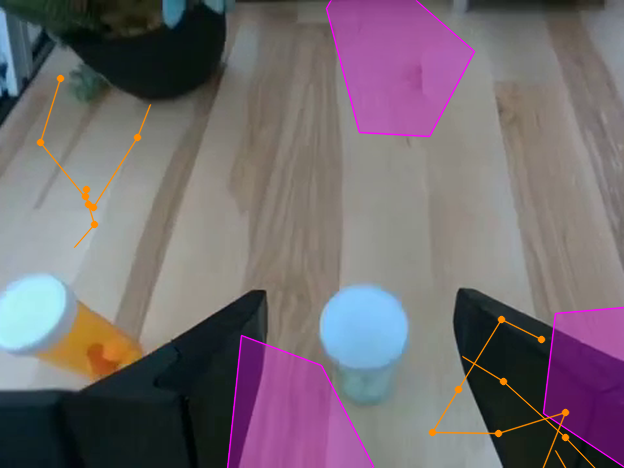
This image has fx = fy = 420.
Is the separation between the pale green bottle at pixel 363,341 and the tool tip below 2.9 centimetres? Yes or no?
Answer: Yes.
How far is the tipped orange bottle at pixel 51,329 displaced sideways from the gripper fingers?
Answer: Left: 9.7 centimetres.
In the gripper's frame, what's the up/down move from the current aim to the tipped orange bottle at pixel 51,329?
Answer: Down: 1.9 centimetres.
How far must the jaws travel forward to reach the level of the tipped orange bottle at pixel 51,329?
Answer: 1.7 centimetres.
